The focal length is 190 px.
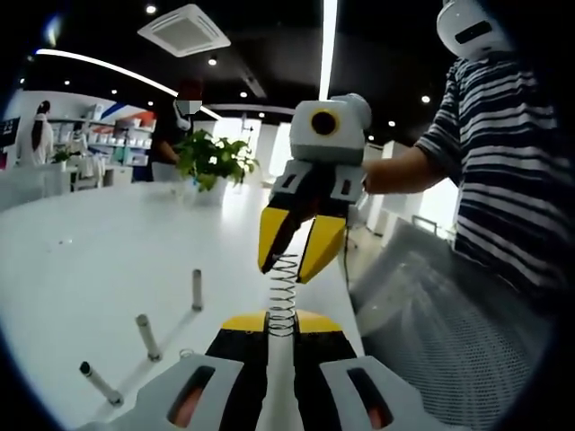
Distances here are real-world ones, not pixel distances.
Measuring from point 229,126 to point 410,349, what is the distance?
574.0 centimetres

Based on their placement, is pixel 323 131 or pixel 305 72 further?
pixel 305 72

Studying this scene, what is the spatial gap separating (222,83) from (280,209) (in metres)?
4.71

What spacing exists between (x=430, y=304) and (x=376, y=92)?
368.9 centimetres

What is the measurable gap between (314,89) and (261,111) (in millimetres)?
1775

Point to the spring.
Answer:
(283, 297)

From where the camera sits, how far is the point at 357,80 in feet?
7.85

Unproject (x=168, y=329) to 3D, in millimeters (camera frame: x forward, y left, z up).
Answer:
(161, 133, -122)

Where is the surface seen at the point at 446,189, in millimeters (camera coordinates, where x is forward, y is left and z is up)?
(2673, -3184, 661)

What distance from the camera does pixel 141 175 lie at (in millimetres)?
2934

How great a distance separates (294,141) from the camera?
18.0 cm

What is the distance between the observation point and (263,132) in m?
4.63

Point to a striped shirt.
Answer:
(503,162)

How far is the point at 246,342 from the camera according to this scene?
7.1 cm

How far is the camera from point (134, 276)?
0.22 metres

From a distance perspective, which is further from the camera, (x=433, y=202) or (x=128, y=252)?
(x=433, y=202)

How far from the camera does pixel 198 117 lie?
4.66 meters

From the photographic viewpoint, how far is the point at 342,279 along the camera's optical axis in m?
0.38

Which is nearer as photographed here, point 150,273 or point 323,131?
point 323,131
